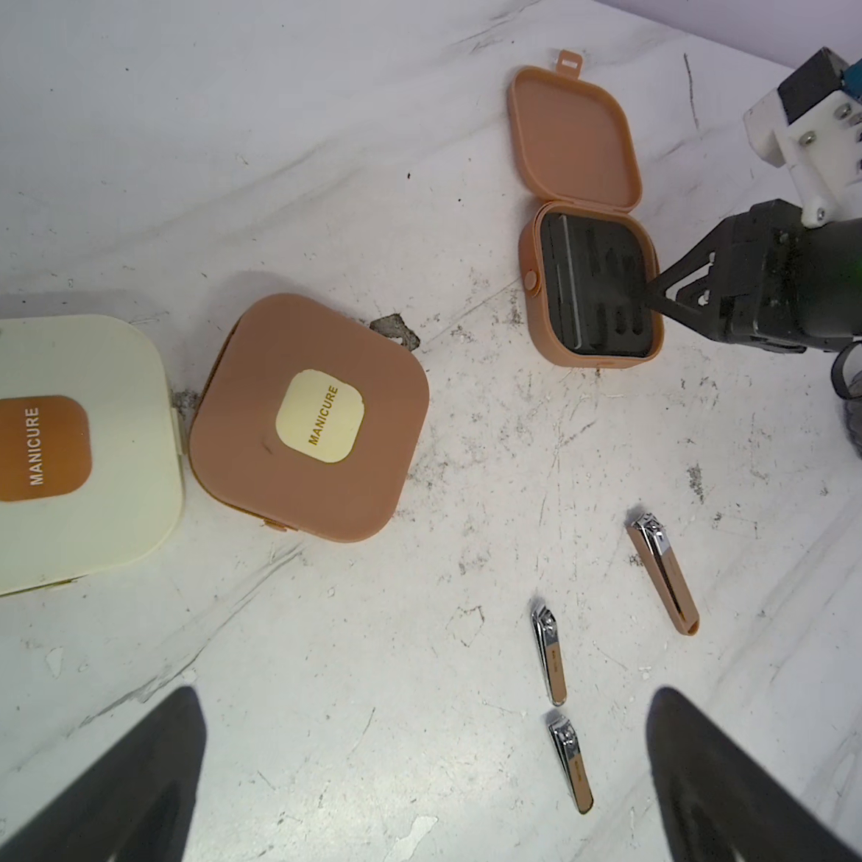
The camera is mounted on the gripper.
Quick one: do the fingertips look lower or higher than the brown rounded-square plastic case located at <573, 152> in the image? Lower.
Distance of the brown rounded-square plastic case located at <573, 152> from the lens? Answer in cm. 37.5
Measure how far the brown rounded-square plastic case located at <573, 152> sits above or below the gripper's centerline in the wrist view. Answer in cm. 9.8 up
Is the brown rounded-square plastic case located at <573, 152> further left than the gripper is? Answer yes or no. No.
